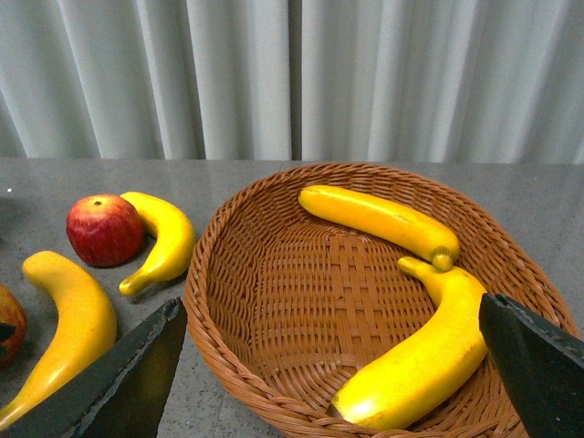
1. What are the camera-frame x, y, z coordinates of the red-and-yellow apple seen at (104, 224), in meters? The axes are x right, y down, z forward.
(-0.182, 0.001, 0.350)
